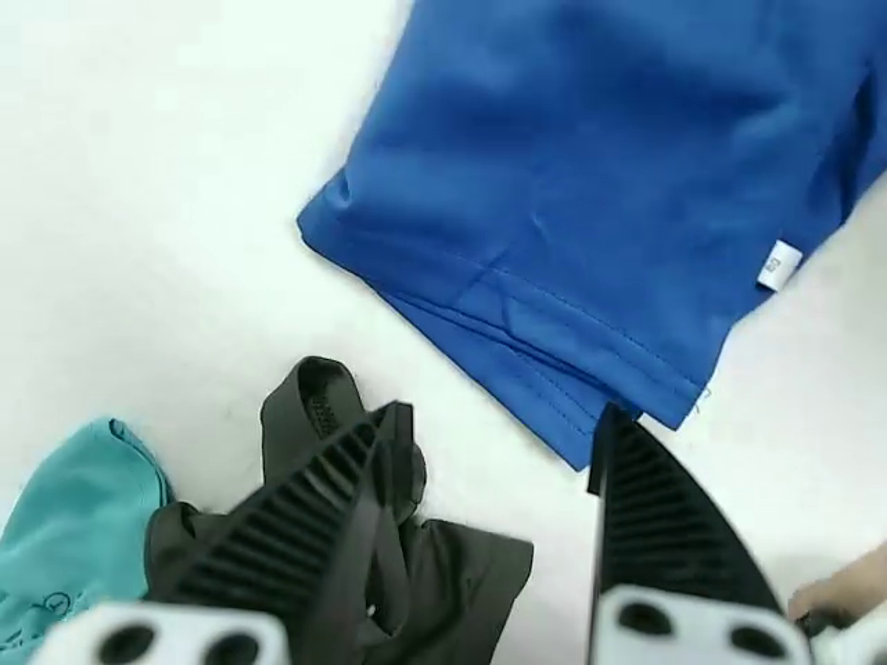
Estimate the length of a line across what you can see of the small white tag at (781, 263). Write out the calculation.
Actual span ≈ 1.5 cm
Opposite edges: (768, 288), (791, 247)
Apparent span = √((791 - 768)² + (288 - 247)²) = 47 px
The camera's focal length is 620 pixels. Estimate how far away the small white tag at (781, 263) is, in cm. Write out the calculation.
Distance = focal length × actual span / apparent span = 620 × 1.5 / 47 = 19.8 cm
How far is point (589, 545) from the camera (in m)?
0.26
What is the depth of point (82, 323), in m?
0.27
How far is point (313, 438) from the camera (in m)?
0.23
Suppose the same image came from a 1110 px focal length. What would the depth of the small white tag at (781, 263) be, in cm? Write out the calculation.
Distance = focal length × actual span / apparent span = 1110 × 1.5 / 47 = 35.4 cm
